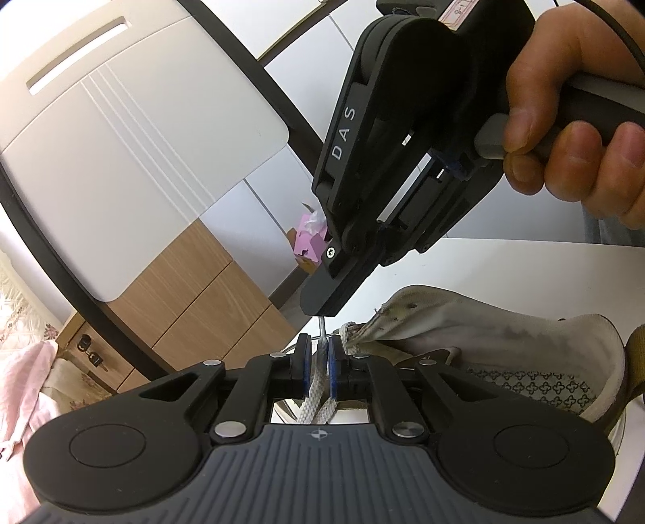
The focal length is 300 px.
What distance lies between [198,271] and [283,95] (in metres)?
0.42

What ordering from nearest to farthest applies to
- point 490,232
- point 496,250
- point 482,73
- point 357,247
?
point 482,73 < point 357,247 < point 496,250 < point 490,232

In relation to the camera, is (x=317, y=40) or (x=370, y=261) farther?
(x=317, y=40)

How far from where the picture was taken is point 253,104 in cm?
33.7

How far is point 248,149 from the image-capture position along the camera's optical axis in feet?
1.12

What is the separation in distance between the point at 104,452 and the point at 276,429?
0.04 meters

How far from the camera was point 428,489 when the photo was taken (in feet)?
0.13

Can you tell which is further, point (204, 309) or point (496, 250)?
point (204, 309)

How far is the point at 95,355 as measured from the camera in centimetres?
47.8

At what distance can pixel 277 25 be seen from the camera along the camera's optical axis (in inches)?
18.36

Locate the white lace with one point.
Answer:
(317, 397)

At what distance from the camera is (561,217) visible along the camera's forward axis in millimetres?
399

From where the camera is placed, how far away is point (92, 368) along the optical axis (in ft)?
1.57

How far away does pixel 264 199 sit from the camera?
1129 millimetres

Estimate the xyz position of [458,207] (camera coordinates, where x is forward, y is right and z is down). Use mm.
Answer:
(166, 84, -38)

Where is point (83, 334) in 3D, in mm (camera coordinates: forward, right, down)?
(467, -479, 131)

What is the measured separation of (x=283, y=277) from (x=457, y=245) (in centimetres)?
100.6
